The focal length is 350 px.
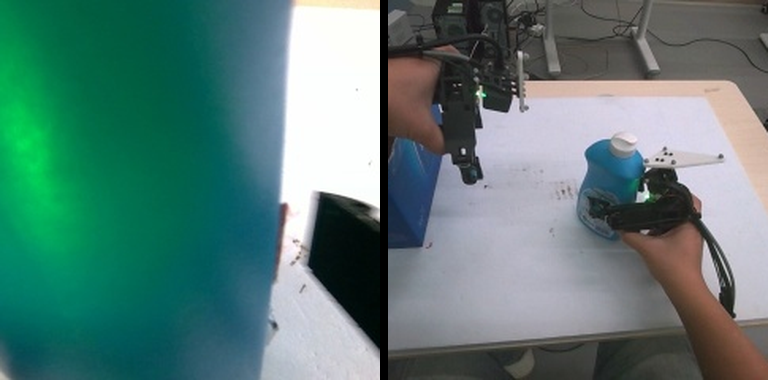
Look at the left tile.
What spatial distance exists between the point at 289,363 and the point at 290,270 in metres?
0.040

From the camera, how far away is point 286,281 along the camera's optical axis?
0.525 feet

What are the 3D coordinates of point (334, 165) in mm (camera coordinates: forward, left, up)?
(206, -79, 14)

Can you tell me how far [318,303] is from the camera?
0.153 meters

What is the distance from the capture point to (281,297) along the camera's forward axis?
0.155 metres

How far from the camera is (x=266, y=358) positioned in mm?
139

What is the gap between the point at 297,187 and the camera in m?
0.197

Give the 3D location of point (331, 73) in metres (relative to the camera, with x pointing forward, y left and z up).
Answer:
(0.268, -0.100, 0.084)

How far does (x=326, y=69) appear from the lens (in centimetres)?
27.3

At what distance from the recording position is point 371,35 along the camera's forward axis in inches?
11.80

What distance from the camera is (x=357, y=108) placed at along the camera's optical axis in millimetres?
238

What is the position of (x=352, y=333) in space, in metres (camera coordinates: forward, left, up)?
(0.144, -0.061, -0.055)

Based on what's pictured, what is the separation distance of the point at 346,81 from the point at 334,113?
0.127 feet

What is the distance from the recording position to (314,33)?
31.4cm

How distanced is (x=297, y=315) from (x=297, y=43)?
0.777 ft

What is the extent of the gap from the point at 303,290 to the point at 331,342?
0.022 m
